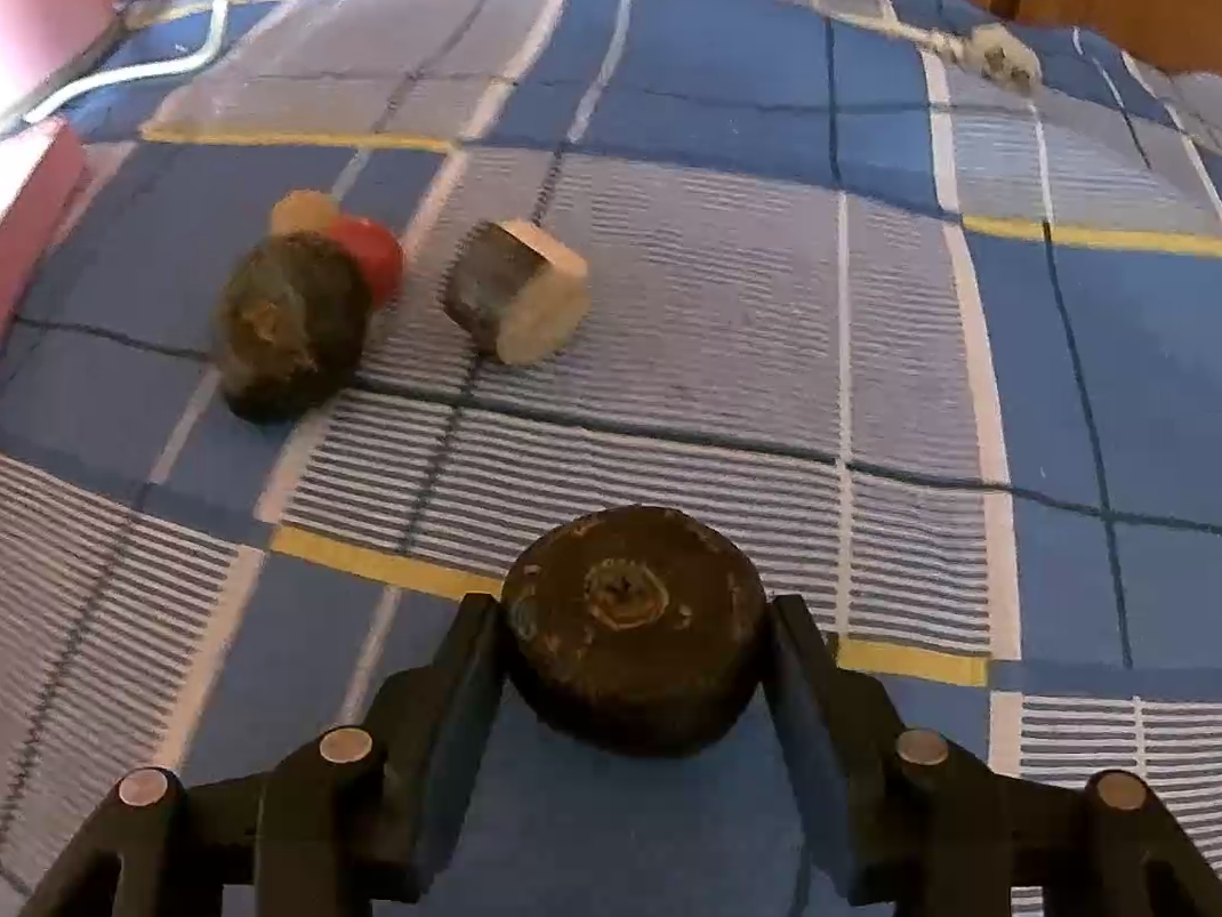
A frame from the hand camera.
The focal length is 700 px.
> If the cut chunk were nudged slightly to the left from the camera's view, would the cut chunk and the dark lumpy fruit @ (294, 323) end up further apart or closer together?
closer together
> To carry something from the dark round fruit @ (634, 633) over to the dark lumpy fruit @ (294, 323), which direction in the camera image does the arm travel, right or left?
left
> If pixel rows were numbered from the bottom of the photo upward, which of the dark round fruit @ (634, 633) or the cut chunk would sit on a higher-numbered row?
the cut chunk
